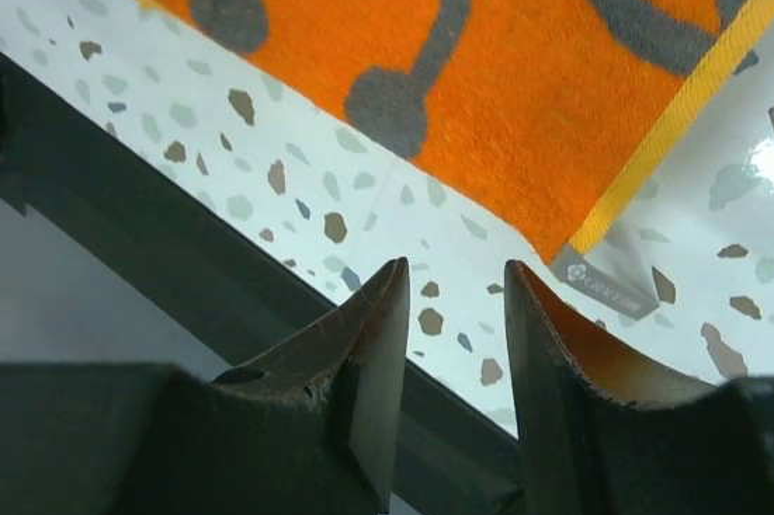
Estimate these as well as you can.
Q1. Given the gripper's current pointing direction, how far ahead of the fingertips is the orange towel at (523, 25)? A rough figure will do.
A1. about 8 centimeters

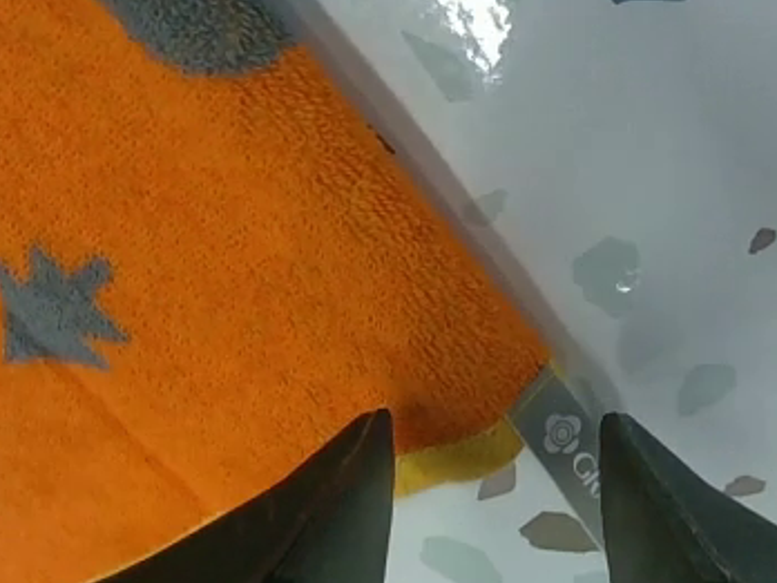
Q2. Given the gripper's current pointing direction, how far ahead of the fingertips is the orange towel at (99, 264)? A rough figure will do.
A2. about 3 centimeters

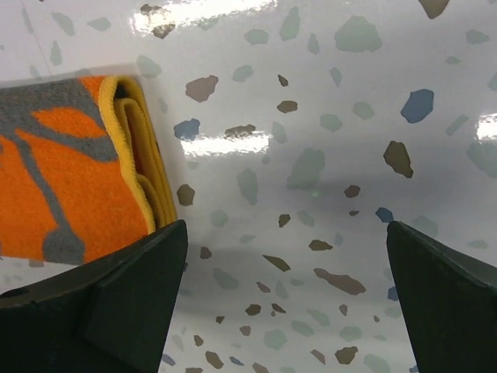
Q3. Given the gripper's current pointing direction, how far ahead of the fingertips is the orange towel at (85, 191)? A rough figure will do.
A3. about 6 centimeters

